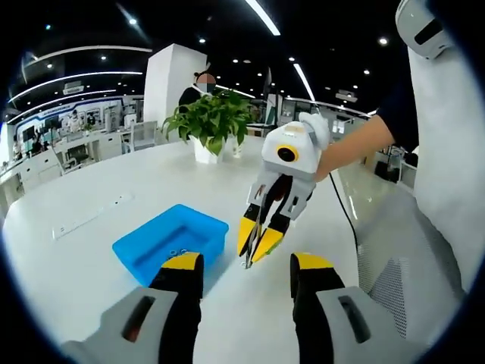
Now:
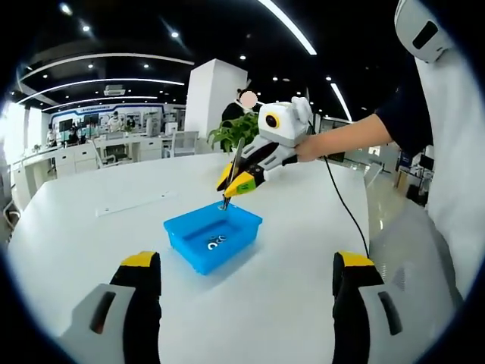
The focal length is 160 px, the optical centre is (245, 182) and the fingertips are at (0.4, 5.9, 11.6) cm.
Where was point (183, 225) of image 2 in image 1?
[137, 243]
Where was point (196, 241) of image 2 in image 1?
[153, 261]
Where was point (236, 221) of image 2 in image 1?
[198, 228]
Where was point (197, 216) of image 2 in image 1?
[153, 228]
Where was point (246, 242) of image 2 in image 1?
[214, 254]
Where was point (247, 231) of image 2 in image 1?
[212, 244]
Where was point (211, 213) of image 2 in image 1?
[169, 220]
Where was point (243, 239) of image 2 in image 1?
[209, 254]
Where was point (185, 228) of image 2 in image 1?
[139, 247]
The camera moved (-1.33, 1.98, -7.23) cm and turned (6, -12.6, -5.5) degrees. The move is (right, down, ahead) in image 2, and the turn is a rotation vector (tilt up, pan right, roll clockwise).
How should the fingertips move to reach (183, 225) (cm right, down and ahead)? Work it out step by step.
Match in image 1: (137, 243)
Lens distortion: too large to triangulate
Depth by eye ≈ 30.4 cm
Right of the camera ≈ -12.7 cm
Down from the camera ≈ 8.9 cm
Offset = (right, down, depth) − fingertips = (-12.7, 8.9, 30.4) − (0.4, 5.9, 11.6) = (-13.1, 3.0, 18.8) cm
Between the fingers? no
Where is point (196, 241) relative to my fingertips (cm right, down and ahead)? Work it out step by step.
Match in image 1: (153, 261)
Lens distortion: too large to triangulate
Depth by eye ≈ 30.1 cm
Right of the camera ≈ -10.0 cm
Down from the camera ≈ 12.1 cm
Offset = (right, down, depth) − fingertips = (-10.0, 12.1, 30.1) − (0.4, 5.9, 11.6) = (-10.4, 6.2, 18.5) cm
Between the fingers? no
